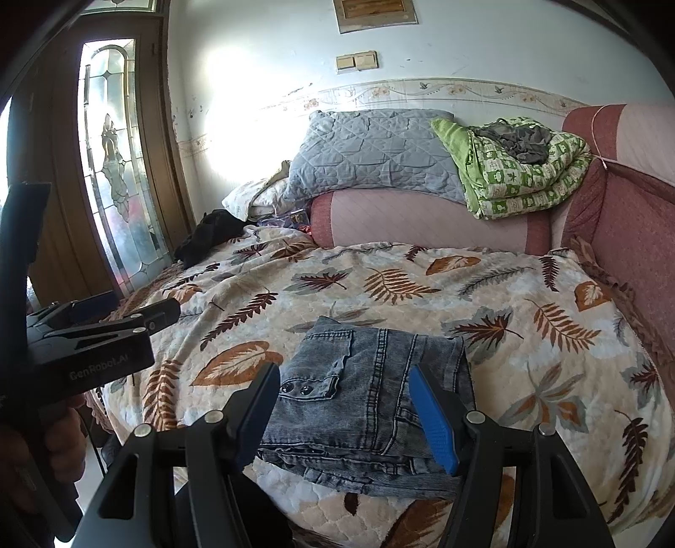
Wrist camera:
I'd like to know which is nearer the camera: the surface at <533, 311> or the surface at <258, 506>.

the surface at <258, 506>

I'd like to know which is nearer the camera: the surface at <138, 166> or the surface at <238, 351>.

the surface at <238, 351>

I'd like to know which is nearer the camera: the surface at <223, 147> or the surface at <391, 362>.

the surface at <391, 362>

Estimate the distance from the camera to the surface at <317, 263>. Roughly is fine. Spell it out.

twenty-eight inches

